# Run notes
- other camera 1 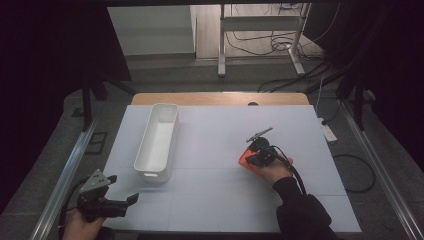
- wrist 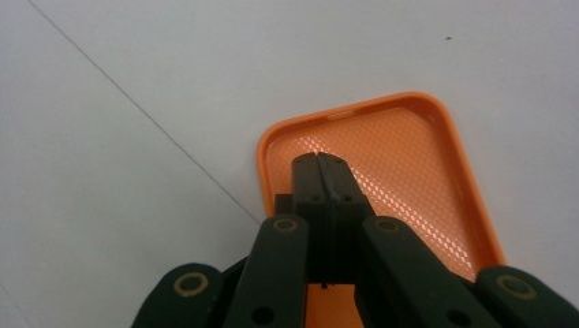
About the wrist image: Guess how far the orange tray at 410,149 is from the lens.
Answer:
11.7 cm.
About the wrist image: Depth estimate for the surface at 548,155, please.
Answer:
11.3 cm.
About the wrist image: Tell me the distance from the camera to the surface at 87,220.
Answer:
12.4 cm.
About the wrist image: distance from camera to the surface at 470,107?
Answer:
12.0 cm.
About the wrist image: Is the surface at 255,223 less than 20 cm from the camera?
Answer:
Yes.
